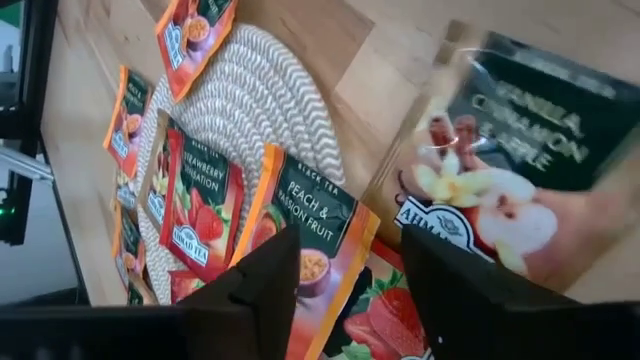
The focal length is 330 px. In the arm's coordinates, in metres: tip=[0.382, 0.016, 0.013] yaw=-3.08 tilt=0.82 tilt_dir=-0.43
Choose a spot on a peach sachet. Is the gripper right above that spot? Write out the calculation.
Peach sachet: at (315, 225)
Where the gripper would land: (360, 234)
Offset right in the image ≈ -0.020 m
Offset up in the image ≈ 0.001 m
Image right, in the arm's axes = (cos(yaw), sin(yaw)) = (cos(-3.08), sin(-3.08)) = (-0.998, -0.062)
Image up, in the arm's axes = (-sin(yaw), cos(yaw)) = (0.062, -0.998)
Move = offset right × image right + offset up × image up = -0.020 × (-0.998, -0.062) + 0.001 × (0.062, -0.998) = (0.020, 0.000) m
Target = tip + move = (0.382, 0.016) + (0.020, 0.000) = (0.402, 0.016) m
Distance to move = √(0.020² + 0.000²) = 0.02000 m
Lined up (within 0.02 m)? 0.02000 ≥ 0.02, so no
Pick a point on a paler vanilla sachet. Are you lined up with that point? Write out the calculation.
Paler vanilla sachet: at (500, 190)
Where the gripper would land: (360, 234)
Offset right in the image ≈ 0.040 m
Offset up in the image ≈ 0.016 m
Image right, in the arm's axes = (cos(yaw), sin(yaw)) = (cos(-3.08), sin(-3.08)) = (-0.998, -0.062)
Image up, in the arm's axes = (-sin(yaw), cos(yaw)) = (0.062, -0.998)
Move = offset right × image right + offset up × image up = 0.040 × (-0.998, -0.062) + 0.016 × (0.062, -0.998) = (-0.039, -0.018) m
Target = tip + move = (0.382, 0.016) + (-0.039, -0.018) = (0.343, -0.002) m
Distance to move = √((-0.039)² + (-0.018)²) = 0.043 m
Lined up (within 0.02 m)? 0.043 ≥ 0.02, so no
